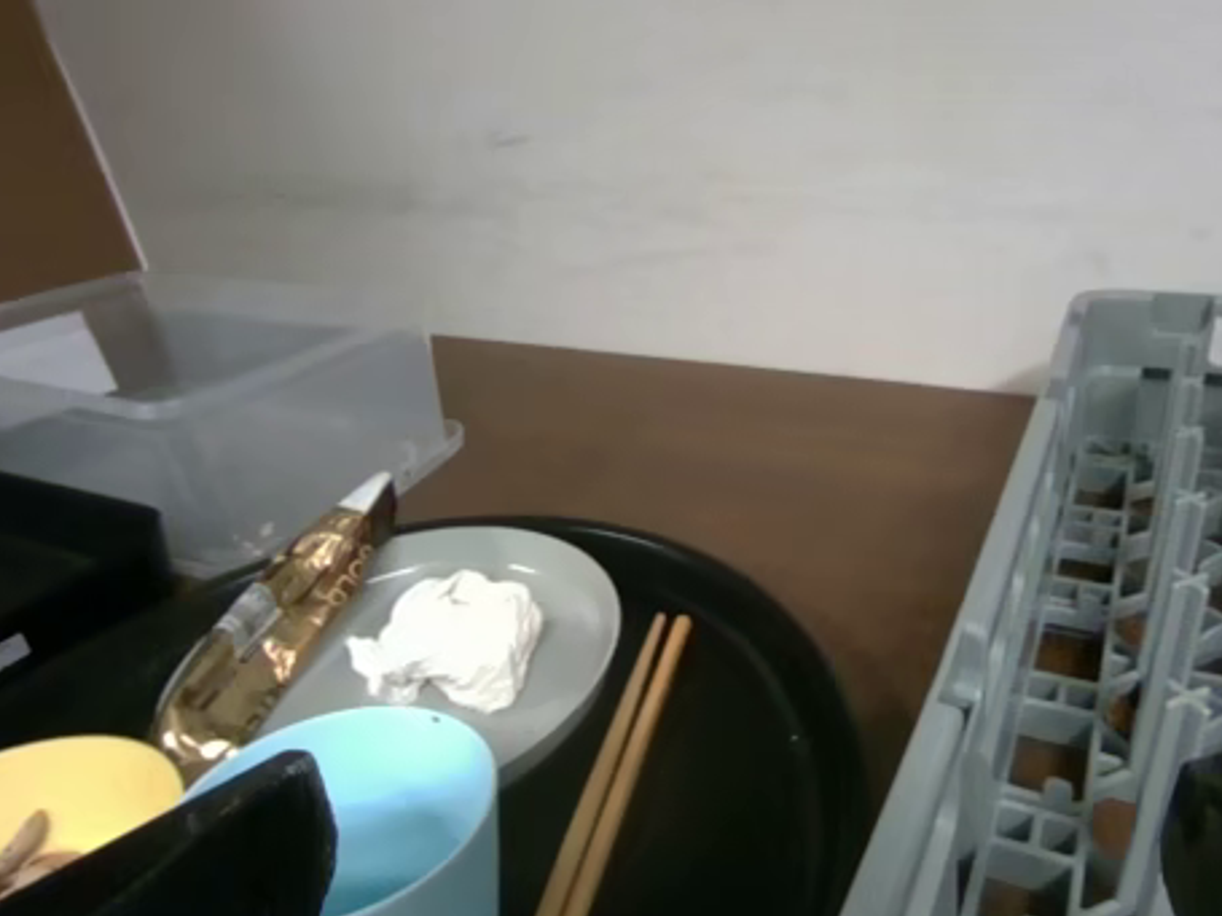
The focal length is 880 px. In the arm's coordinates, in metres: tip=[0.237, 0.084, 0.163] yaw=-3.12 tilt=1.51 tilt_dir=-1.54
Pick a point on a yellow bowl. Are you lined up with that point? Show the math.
Yellow bowl: pixel (100, 783)
Where the gripper would land if it went straight down: below the picture
Offset right in the picture ≈ -0.228 m
Offset up in the picture ≈ 0.140 m
Picture right, in the arm's axes = (cos(yaw), sin(yaw)) = (cos(-3.12), sin(-3.12)) = (-1.000, -0.022)
Picture up, in the arm's axes = (-sin(yaw), cos(yaw)) = (0.022, -1.000)
Move = offset right · picture right + offset up · picture up = -0.228 · (-1.000, -0.022) + 0.140 · (0.022, -1.000) = (0.231, -0.135) m
Target = tip + move = (0.237, 0.084) + (0.231, -0.135) = (0.468, -0.051) m
Distance to move = √(0.231² + (-0.135)²) = 0.268 m
Lined up (within 0.02 m)? 0.268 ≥ 0.02, so no
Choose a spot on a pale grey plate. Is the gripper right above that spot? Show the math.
Pale grey plate: pixel (514, 554)
Where the gripper would land if it went straight down: below the picture
Offset right in the picture ≈ -0.130 m
Offset up in the picture ≈ 0.308 m
Picture right, in the arm's axes = (cos(yaw), sin(yaw)) = (cos(-3.12), sin(-3.12)) = (-1.000, -0.022)
Picture up, in the arm's axes = (-sin(yaw), cos(yaw)) = (0.022, -1.000)
Move = offset right · picture right + offset up · picture up = -0.130 · (-1.000, -0.022) + 0.308 · (0.022, -1.000) = (0.137, -0.305) m
Target = tip + move = (0.237, 0.084) + (0.137, -0.305) = (0.374, -0.221) m
Distance to move = √(0.137² + (-0.305)²) = 0.334 m
Lined up (within 0.02 m)? 0.334 ≥ 0.02, so no
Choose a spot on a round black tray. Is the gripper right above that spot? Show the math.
Round black tray: pixel (745, 823)
Where the gripper would land if it went straight down: below the picture
Offset right in the picture ≈ -0.012 m
Offset up in the picture ≈ 0.146 m
Picture right, in the arm's axes = (cos(yaw), sin(yaw)) = (cos(-3.12), sin(-3.12)) = (-1.000, -0.022)
Picture up, in the arm's axes = (-sin(yaw), cos(yaw)) = (0.022, -1.000)
Move = offset right · picture right + offset up · picture up = -0.012 · (-1.000, -0.022) + 0.146 · (0.022, -1.000) = (0.015, -0.146) m
Target = tip + move = (0.237, 0.084) + (0.015, -0.146) = (0.252, -0.062) m
Distance to move = √(0.015² + (-0.146)²) = 0.147 m
Lined up (within 0.02 m)? 0.147 ≥ 0.02, so no
